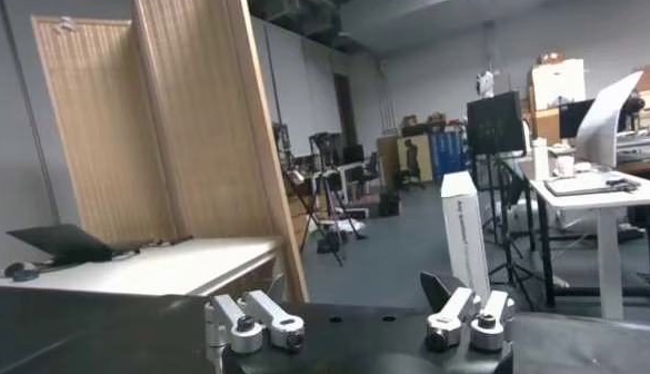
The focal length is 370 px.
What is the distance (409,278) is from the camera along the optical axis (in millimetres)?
2890

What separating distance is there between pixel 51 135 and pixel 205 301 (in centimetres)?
345.4

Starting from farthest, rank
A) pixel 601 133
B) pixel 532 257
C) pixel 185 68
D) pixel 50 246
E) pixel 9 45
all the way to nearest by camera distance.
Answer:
pixel 9 45
pixel 532 257
pixel 601 133
pixel 185 68
pixel 50 246

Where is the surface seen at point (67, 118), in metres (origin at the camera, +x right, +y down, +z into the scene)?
(-1.479, -0.391, 2.140)

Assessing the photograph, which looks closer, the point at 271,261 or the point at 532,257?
the point at 271,261

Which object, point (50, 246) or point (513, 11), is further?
point (513, 11)

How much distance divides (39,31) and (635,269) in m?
3.900

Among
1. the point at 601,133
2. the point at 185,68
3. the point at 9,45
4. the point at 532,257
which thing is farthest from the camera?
the point at 9,45

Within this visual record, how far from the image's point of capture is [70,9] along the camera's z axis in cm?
371.4

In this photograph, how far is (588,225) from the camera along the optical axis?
10.576 ft

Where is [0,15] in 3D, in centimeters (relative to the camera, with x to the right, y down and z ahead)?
(-278.6, -147.2, 326.3)

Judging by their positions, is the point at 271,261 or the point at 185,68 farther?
the point at 185,68

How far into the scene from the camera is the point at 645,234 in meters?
2.929

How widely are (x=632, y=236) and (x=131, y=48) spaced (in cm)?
400.8

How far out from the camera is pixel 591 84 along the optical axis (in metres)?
6.631

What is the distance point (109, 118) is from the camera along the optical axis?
225.0 cm

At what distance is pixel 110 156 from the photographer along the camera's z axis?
225.9cm

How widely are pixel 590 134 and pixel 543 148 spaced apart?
81.0 centimetres

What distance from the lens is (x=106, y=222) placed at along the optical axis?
7.405 feet

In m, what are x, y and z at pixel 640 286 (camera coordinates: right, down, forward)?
(1.860, 0.585, 2.064)

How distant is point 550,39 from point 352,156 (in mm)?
4327

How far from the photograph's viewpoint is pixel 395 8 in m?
6.513

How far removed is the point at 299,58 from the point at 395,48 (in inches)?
83.03
